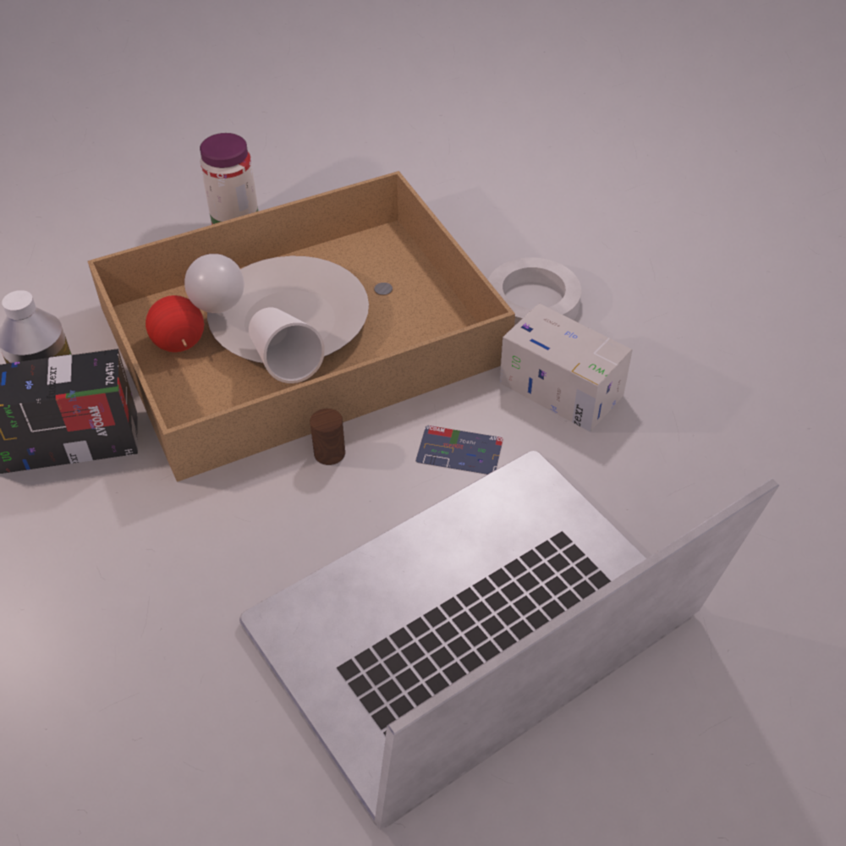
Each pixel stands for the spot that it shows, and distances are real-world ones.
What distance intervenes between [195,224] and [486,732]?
2.745 feet

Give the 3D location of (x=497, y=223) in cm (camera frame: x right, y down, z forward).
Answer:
(9.7, -26.2, 141.5)

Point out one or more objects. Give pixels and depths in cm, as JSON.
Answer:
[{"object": "coin", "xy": [383, 288], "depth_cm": 132.1}, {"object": "jar", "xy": [227, 177], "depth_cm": 129.3}]

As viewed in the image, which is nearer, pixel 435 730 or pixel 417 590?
pixel 435 730

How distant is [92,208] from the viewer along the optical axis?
4.725 ft

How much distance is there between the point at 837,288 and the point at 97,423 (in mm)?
889

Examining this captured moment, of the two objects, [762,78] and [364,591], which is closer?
[364,591]

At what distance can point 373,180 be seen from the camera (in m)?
1.353

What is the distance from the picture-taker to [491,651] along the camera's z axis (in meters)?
0.976

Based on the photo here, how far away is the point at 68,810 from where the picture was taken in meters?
0.893

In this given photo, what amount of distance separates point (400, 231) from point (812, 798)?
83.2 centimetres

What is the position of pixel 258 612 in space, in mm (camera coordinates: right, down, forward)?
(-153, 177, 1005)

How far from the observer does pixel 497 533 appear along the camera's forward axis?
3.495 feet

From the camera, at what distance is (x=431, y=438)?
116.4 cm

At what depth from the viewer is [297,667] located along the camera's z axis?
38.05 inches

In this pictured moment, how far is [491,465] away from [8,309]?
1.699ft

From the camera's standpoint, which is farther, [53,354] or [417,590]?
[53,354]

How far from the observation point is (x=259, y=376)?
122.4 centimetres
